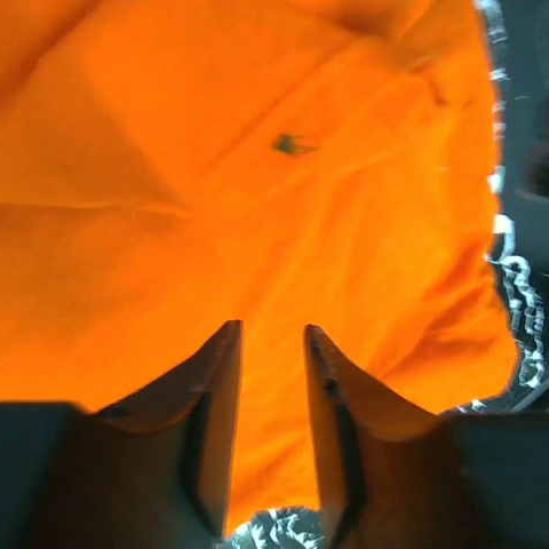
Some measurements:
- Tell me whether the orange cloth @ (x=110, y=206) is left or right of the end effector.
- It's left for the orange cloth.
- By how much should the gripper move forward to bring its tips level with the orange cloth?
- The orange cloth: 4.4 centimeters.
